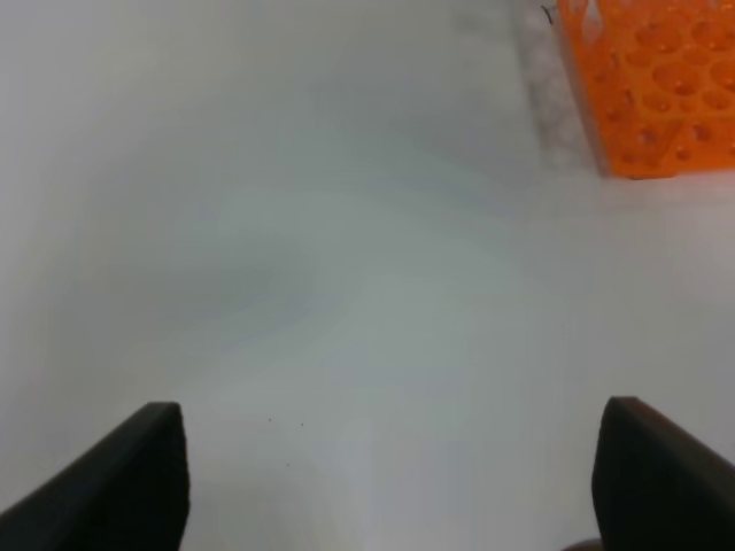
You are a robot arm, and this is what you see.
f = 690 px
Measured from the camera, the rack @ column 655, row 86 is 42 cm away.
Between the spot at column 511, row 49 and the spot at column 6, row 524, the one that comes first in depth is the spot at column 6, row 524.
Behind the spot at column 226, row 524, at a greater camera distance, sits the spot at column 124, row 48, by 16 cm.
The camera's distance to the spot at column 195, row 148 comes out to 45 cm.
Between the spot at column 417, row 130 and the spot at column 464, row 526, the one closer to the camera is the spot at column 464, row 526.
